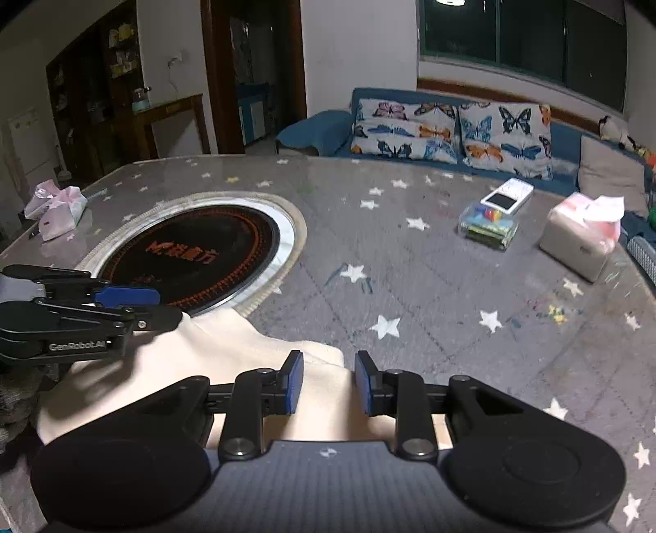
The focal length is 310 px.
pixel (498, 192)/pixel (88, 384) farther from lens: pixel (498, 192)
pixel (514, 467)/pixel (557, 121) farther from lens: pixel (557, 121)
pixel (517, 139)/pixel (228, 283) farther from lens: pixel (517, 139)
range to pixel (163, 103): 180 cm
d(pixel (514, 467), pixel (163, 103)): 261 cm
